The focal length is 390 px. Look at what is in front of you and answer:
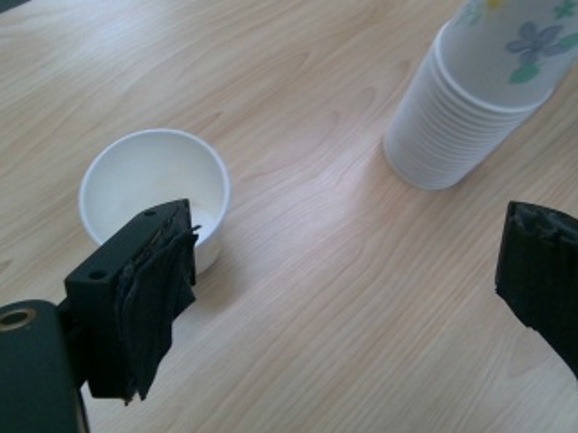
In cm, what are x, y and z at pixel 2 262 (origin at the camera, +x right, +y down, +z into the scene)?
(-18.3, 3.0, 25.9)

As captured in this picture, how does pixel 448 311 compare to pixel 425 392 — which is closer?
pixel 425 392

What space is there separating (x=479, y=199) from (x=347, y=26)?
197mm

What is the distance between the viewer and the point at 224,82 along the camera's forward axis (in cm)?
32.5

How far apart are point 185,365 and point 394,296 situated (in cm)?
14.3

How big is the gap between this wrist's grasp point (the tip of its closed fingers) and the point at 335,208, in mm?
180

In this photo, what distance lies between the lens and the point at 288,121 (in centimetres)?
31.5

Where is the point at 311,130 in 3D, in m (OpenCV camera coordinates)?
(0.018, -0.068, 0.313)

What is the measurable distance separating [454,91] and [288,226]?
13.8 cm

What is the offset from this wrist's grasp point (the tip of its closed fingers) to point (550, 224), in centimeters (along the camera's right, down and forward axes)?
(3.2, -0.1, -4.3)

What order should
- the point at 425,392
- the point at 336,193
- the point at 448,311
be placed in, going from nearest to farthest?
1. the point at 425,392
2. the point at 448,311
3. the point at 336,193

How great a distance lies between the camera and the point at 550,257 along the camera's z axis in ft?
0.217

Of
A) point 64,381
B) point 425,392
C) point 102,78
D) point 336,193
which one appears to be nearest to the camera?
point 64,381

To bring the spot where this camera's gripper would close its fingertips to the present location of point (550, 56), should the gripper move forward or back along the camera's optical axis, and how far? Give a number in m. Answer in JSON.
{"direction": "forward", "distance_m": 0.068}

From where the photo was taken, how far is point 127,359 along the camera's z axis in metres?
0.073

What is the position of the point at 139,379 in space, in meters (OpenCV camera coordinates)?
(-0.029, 0.031, 0.076)

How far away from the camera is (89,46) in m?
0.328

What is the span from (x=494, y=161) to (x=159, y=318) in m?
0.311

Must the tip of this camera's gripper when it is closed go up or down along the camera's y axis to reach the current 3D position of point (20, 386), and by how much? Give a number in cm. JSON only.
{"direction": "down", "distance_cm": 2.1}

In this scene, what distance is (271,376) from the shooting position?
0.800 feet

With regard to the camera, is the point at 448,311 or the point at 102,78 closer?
the point at 448,311

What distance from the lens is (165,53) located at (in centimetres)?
33.1

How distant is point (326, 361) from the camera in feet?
0.817

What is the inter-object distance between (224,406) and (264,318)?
0.057 metres

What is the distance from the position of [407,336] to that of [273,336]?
8.9 cm

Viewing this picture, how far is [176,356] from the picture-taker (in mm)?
244
